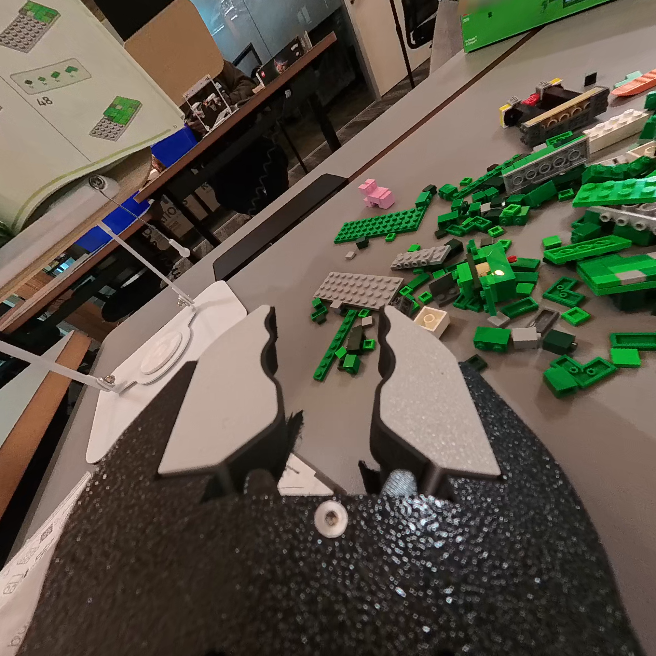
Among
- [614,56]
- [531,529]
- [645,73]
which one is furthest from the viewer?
[614,56]

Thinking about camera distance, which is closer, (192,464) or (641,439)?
(192,464)

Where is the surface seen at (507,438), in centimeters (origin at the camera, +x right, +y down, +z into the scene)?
(4.4, 2.7, 6.8)

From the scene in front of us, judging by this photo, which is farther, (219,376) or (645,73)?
(645,73)

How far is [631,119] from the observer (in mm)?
189

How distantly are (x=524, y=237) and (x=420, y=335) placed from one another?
0.14m

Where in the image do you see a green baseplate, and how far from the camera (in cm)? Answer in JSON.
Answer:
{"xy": [383, 221], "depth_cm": 28.4}

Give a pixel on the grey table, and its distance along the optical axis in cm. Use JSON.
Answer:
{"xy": [598, 451], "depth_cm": 10.7}

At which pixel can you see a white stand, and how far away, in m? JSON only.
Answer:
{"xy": [160, 355], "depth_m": 0.337}

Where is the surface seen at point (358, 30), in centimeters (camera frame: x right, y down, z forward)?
(33.0, -324.9, 300.3)

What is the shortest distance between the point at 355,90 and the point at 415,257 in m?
4.45

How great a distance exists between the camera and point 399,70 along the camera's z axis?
11.156ft

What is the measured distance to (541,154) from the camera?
197 millimetres

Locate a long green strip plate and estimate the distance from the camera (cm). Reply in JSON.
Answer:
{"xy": [335, 346], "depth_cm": 20.7}

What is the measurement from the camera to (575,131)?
0.23m

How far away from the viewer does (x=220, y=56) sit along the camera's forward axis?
120.5 centimetres

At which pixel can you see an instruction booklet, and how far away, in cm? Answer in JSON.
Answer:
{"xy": [71, 89], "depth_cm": 23.5}

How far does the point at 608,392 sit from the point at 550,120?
0.23 meters

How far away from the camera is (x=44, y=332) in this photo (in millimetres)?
1530

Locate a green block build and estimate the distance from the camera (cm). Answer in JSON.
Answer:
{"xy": [486, 273], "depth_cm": 16.2}

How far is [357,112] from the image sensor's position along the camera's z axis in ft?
11.78

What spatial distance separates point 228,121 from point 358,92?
314.6cm

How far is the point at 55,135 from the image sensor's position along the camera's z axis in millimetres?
224
